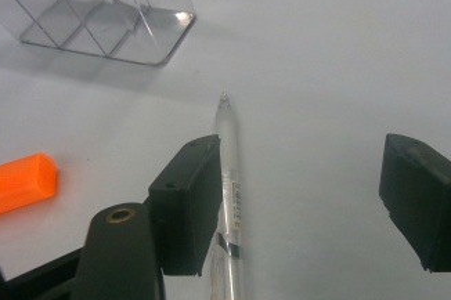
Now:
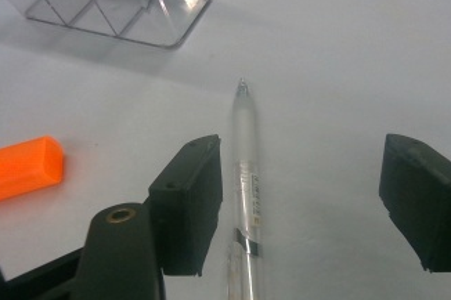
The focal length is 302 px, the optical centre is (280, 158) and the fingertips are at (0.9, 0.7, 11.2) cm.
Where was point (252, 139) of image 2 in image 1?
[234, 149]
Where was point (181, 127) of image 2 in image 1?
[168, 140]
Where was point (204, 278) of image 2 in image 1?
[198, 279]
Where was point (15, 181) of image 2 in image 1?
[11, 196]
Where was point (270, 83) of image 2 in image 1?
[251, 96]
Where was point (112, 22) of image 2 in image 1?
[102, 44]
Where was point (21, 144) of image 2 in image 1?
[16, 161]
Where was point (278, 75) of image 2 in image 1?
[259, 88]
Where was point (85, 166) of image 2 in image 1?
[77, 180]
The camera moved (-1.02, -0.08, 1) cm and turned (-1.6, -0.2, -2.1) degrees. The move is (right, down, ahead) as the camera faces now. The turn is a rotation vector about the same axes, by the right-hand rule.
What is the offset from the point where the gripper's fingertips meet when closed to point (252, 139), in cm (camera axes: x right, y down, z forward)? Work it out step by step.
In image 1: (234, 149)
Lens distortion: small
With the camera's turn undone = (234, 149) rotated by (1.6, 0.2, 2.1) degrees = (236, 139)
Shift in x = 236 - 252 = -16 px
Pixels from centre = 236 - 280 = -44 px
Depth = (focal length × move right - pixels from centre × move ahead) / shift = (302 × (-1.02) - (-44) × 1) / (-16) = (-308.04 - (-44)) / (-16) = -264.04 / (-16) = 16.5 cm
Right of the camera = (x - centre x) × depth / focal length = (252 - 280) × 16.5 / 302 = -1.5 cm
Down from the camera = (y - centre y) × depth / focal length = (139 - 158) × 16.5 / 302 = -1.0 cm
Offset = (right, down, depth) - fingertips = (-1.5, -1.0, 16.5) - (0.9, 0.7, 11.2) = (-2.4, -1.7, 5.3) cm
Is that point where the fingertips would close? no
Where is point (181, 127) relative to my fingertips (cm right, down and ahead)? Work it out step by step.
In image 1: (168, 140)
Lens distortion: small, but the point shifts too little to triangulate reliably
Estimated depth ≈ 16.2 cm
Right of the camera = (x - centre x) × depth / focal length = (181 - 280) × 16.2 / 302 = -5.3 cm
Down from the camera = (y - centre y) × depth / focal length = (127 - 158) × 16.2 / 302 = -1.7 cm
Offset = (right, down, depth) - fingertips = (-5.3, -1.7, 16.2) - (0.9, 0.7, 11.2) = (-6.2, -2.4, 5.0) cm
Is that point where the fingertips would close? no
